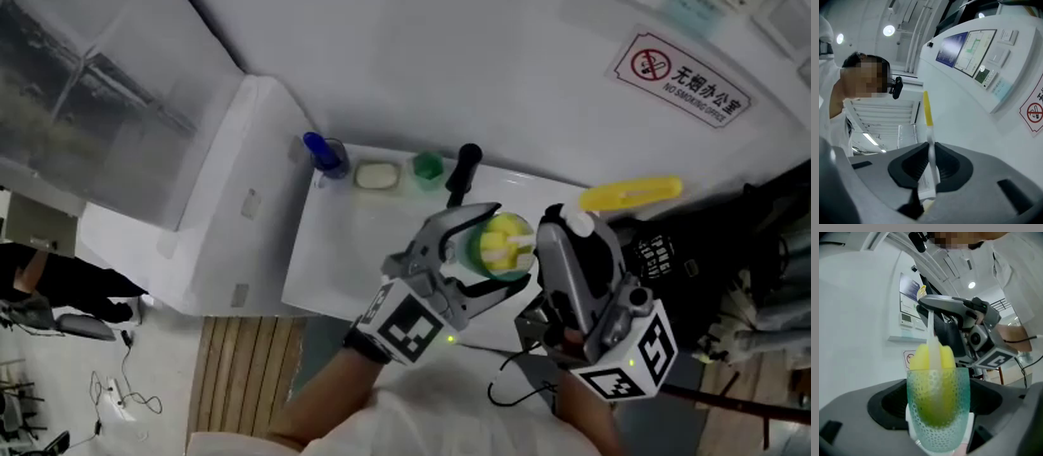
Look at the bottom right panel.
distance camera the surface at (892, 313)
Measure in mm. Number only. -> 353
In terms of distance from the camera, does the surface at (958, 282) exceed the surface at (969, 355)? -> Yes
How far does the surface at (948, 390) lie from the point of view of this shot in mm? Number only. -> 70
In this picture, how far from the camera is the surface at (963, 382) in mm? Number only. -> 78
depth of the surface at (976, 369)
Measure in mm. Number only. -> 908
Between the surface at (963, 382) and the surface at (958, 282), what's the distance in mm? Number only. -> 4748
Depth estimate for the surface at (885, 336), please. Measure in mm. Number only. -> 331
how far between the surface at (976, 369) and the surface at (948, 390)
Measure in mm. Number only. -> 1139
